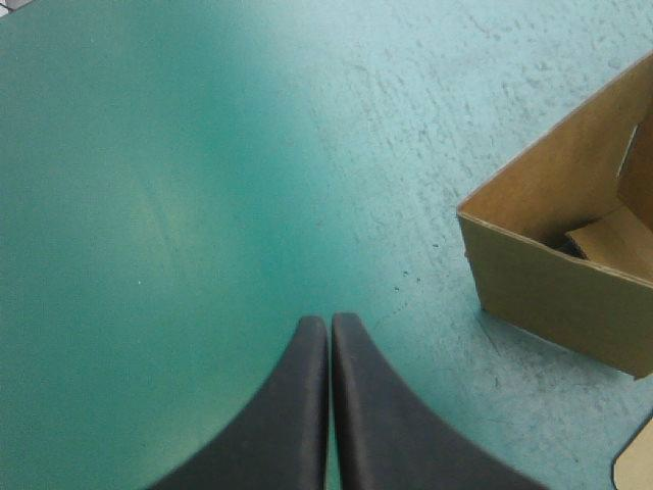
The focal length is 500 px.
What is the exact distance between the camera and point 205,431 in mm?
366

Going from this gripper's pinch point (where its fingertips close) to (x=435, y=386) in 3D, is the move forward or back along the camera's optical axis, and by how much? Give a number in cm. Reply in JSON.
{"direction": "forward", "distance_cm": 22.1}

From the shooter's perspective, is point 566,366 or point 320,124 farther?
point 320,124

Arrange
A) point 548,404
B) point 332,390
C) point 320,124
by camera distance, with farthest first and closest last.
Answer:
point 320,124 → point 548,404 → point 332,390

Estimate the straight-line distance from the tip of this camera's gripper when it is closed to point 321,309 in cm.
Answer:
25.6

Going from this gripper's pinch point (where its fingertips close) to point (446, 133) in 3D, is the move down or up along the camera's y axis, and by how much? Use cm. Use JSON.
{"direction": "up", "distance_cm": 9.9}

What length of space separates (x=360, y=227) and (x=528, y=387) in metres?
0.157

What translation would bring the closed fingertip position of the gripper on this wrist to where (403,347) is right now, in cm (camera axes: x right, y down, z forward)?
(5.5, 5.8, 23.3)

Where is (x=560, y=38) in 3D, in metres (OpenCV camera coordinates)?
(0.185, -0.142, 0.397)

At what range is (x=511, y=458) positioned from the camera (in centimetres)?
31.9

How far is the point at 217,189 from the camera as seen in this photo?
424 mm

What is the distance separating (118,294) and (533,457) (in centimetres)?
32.4

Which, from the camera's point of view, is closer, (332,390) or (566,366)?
(332,390)

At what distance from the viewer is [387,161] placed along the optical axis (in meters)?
0.399

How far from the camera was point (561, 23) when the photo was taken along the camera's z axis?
15.75 inches

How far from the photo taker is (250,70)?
45.4 centimetres

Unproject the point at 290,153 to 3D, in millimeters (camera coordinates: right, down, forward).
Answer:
(-27, -55, 420)

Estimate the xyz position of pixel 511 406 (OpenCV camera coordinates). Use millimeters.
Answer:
(122, 120, 327)

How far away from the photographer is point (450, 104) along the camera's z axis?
0.402m

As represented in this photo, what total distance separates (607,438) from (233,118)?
361mm

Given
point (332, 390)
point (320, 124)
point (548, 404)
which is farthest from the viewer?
point (320, 124)

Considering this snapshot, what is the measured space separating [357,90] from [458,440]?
1.254 ft

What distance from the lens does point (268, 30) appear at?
1.521 feet

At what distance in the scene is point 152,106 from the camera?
465mm

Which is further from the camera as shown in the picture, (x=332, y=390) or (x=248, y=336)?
(x=248, y=336)

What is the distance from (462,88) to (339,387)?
13.99 inches

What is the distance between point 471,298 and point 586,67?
0.197 meters
